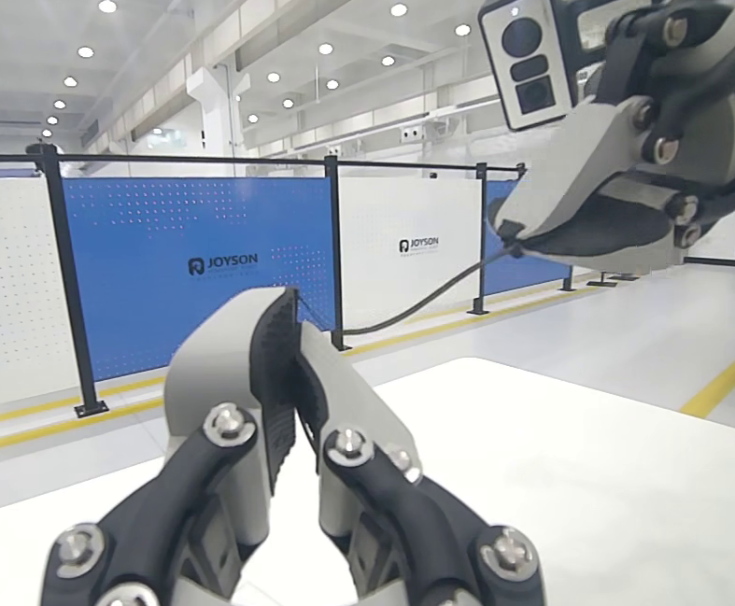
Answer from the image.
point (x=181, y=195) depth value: 2008 millimetres
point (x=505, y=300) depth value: 3843 millimetres
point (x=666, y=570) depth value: 335 millimetres
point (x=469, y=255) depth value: 3412 millimetres
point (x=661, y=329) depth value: 3010 millimetres
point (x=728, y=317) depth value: 3128 millimetres
